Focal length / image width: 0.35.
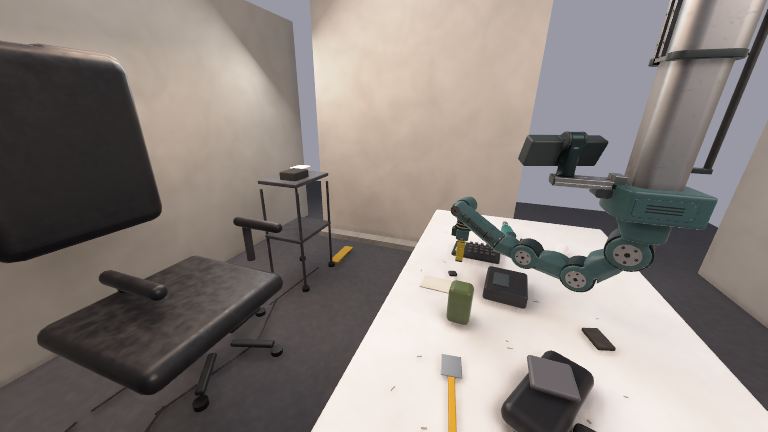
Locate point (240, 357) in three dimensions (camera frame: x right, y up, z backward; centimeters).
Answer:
(-85.3, -84.2, -170.4)

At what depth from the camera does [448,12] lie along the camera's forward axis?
7.648ft

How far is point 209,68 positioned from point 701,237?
560.1cm

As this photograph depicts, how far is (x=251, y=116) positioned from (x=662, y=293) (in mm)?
3995

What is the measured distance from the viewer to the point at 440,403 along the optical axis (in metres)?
0.683

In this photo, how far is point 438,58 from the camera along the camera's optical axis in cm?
246.3

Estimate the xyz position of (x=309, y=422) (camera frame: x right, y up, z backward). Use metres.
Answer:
(-0.353, -0.978, -1.357)

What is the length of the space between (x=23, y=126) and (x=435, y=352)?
1548 millimetres

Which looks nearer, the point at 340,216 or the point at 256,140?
the point at 256,140

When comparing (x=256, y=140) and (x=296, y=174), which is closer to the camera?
(x=296, y=174)

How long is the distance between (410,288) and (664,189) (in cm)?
79.8

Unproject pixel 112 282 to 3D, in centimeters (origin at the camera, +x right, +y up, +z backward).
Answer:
(-103.4, -25.3, -109.1)

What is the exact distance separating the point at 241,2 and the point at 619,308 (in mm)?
3437

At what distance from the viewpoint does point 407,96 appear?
8.691ft

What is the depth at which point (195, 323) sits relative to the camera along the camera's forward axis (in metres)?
1.007

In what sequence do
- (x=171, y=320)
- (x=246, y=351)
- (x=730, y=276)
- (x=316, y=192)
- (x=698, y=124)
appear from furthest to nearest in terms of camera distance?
(x=316, y=192) → (x=730, y=276) → (x=246, y=351) → (x=171, y=320) → (x=698, y=124)

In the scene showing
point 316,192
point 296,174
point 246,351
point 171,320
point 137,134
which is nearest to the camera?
point 171,320

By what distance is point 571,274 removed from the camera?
2.896 ft

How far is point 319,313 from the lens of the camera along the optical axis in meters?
2.080

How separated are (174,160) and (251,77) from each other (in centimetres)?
113.0

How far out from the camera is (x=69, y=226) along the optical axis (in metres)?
1.117

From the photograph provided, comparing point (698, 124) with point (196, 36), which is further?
point (196, 36)

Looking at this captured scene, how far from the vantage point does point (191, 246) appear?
2408 millimetres
